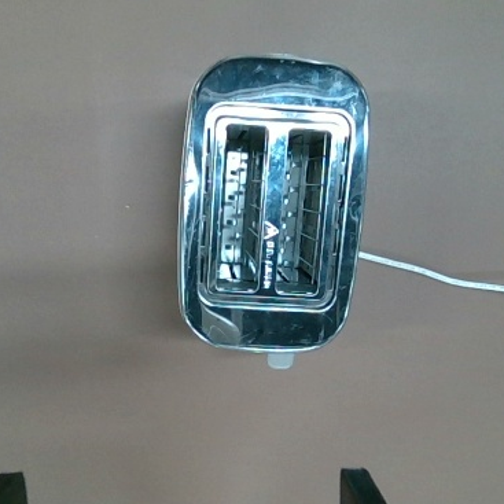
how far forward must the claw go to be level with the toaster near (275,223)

approx. 29.2 cm

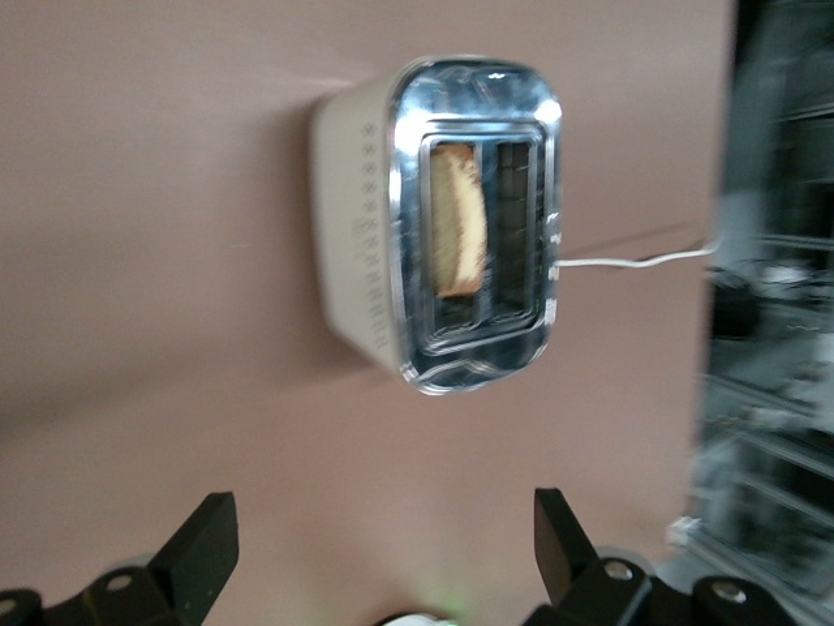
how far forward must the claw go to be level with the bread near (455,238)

approx. 21.3 cm

